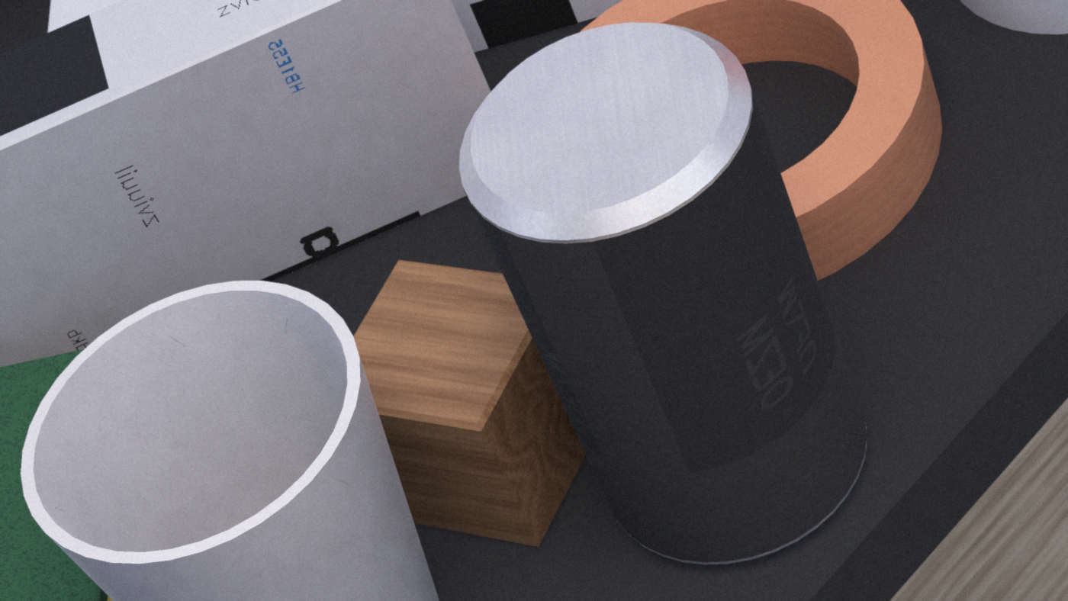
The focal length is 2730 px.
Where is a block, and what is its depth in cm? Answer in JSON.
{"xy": [467, 403], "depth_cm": 64.7}
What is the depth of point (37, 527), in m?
0.696
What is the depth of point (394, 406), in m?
0.654
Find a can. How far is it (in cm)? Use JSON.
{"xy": [668, 288], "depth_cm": 58.1}
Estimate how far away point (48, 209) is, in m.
0.733
